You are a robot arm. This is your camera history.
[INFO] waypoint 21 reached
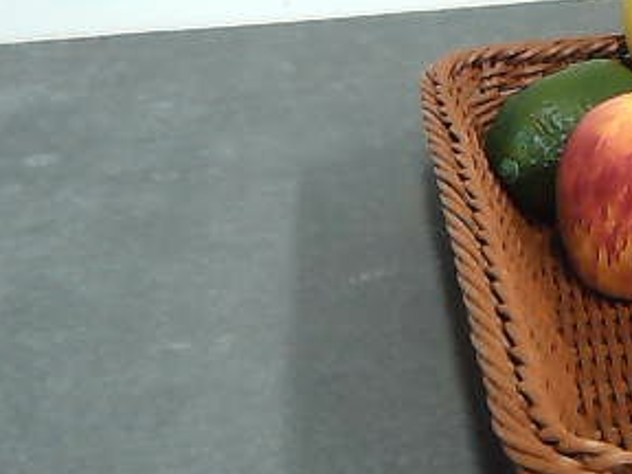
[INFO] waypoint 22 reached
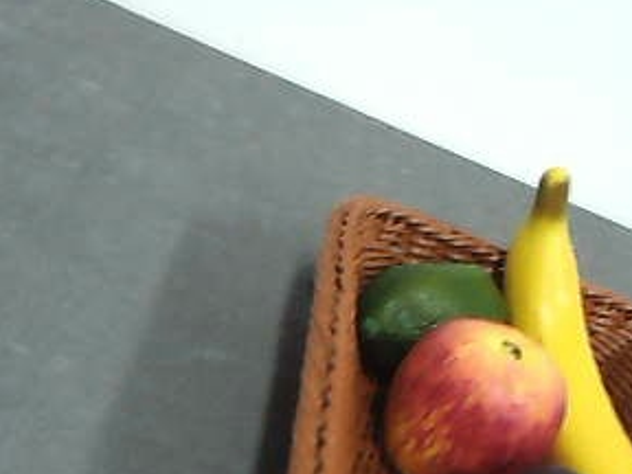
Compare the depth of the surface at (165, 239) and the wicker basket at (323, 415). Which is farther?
the surface at (165, 239)
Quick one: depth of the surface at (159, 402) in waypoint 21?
0.341 m
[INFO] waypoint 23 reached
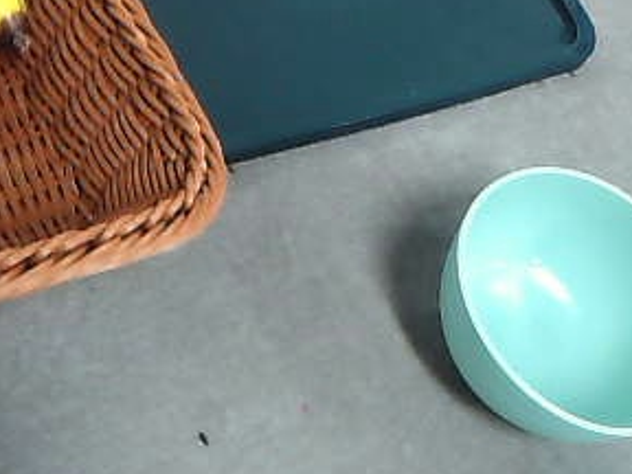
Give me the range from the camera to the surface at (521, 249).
0.453 m
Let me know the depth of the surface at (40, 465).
0.343 m
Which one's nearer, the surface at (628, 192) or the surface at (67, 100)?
the surface at (67, 100)
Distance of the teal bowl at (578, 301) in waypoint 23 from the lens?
0.453 m
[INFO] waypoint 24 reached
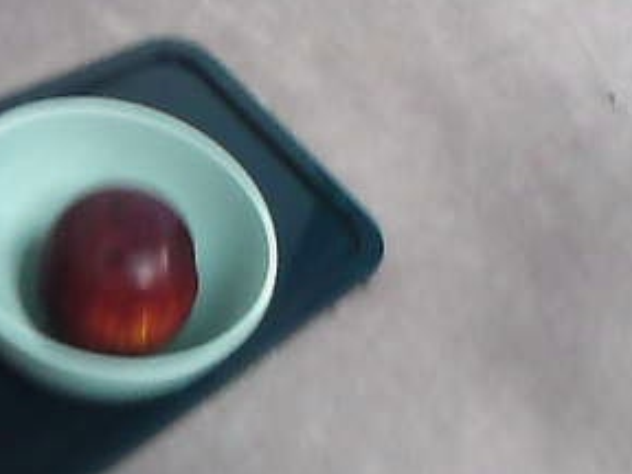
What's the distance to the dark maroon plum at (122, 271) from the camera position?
0.365 m
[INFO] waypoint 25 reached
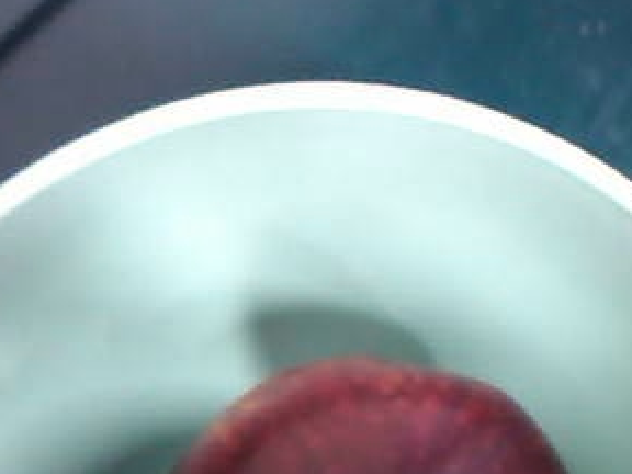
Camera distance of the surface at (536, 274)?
0.142 m
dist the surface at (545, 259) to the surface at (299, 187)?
0.036 m
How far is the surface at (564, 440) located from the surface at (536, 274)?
0.027 m
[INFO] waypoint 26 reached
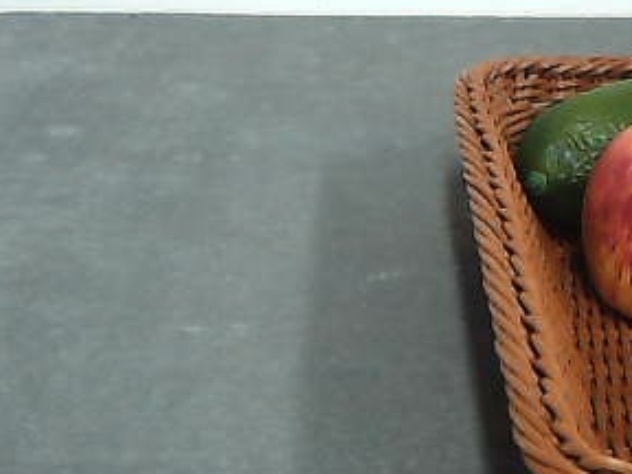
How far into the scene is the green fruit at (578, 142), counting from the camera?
0.380 m
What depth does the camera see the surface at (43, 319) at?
0.375 m
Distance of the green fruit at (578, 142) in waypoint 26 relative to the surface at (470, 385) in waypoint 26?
0.109 m
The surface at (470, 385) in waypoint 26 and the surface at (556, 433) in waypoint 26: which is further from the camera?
the surface at (470, 385) in waypoint 26
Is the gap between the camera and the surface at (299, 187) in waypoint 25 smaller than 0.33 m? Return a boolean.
true
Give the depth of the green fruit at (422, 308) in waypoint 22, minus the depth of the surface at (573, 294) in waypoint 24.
-0.091 m
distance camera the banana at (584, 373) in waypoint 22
0.437 m
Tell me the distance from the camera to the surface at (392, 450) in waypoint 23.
0.393 m
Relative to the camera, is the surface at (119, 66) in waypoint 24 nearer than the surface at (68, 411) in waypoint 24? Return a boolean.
false
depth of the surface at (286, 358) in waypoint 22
0.456 m
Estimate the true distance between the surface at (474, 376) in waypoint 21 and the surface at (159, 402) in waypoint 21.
0.108 m
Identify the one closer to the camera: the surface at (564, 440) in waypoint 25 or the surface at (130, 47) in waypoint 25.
the surface at (564, 440) in waypoint 25
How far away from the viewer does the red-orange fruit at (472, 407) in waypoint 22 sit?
0.367 m
